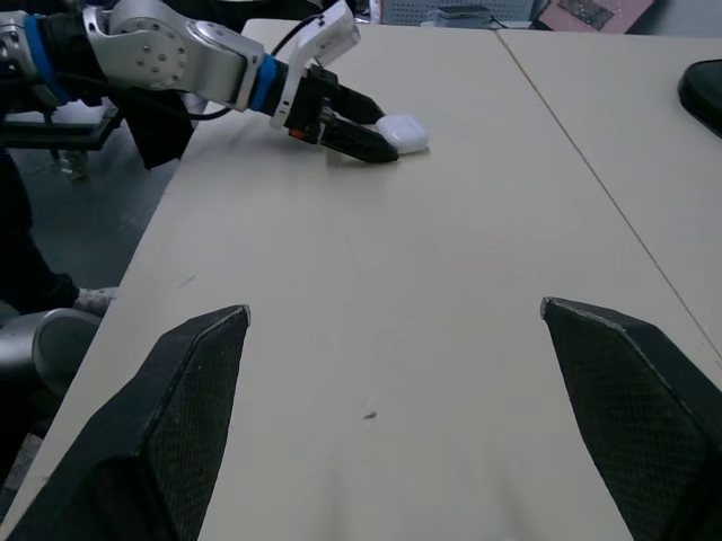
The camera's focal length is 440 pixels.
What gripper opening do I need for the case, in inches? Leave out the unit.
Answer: 2.0
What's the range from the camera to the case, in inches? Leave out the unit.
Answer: 17.0
